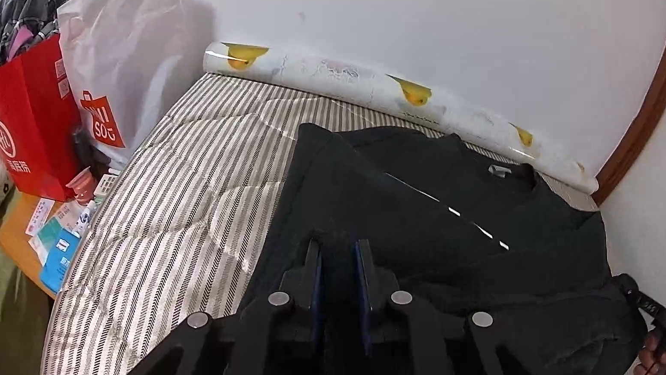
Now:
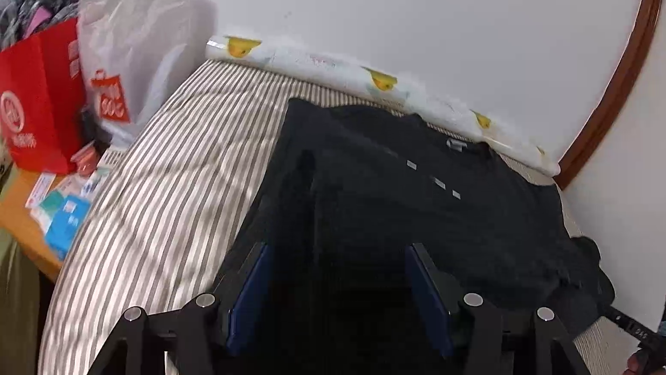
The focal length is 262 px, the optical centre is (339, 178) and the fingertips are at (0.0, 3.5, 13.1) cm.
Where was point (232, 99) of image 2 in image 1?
[230, 125]
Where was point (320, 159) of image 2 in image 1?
[335, 207]
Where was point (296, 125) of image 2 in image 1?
[307, 161]
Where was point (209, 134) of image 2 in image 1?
[199, 177]
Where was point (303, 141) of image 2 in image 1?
[315, 184]
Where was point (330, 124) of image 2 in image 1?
[349, 157]
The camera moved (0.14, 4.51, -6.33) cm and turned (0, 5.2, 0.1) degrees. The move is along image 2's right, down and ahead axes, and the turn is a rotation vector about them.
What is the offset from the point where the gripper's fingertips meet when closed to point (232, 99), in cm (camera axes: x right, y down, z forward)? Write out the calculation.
In image 1: (230, 125)
Lens distortion: too large to triangulate
Depth ≈ 30.3 cm
Right of the camera ≈ -13.7 cm
Down from the camera ≈ -10.0 cm
From the fingertips = (right, down, depth) - fingertips = (-13.7, -10.0, 30.3) - (0.0, 3.5, 13.1) = (-13.7, -13.5, 17.2) cm
Is that point where the fingertips would close? no
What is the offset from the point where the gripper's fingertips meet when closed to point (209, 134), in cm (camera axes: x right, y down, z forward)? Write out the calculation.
In image 1: (199, 177)
Lens distortion: too large to triangulate
Depth ≈ 24.7 cm
Right of the camera ≈ -13.6 cm
Down from the camera ≈ -4.5 cm
From the fingertips = (right, down, depth) - fingertips = (-13.6, -4.5, 24.7) - (0.0, 3.5, 13.1) = (-13.6, -8.0, 11.6) cm
Is that point where the fingertips would close? no
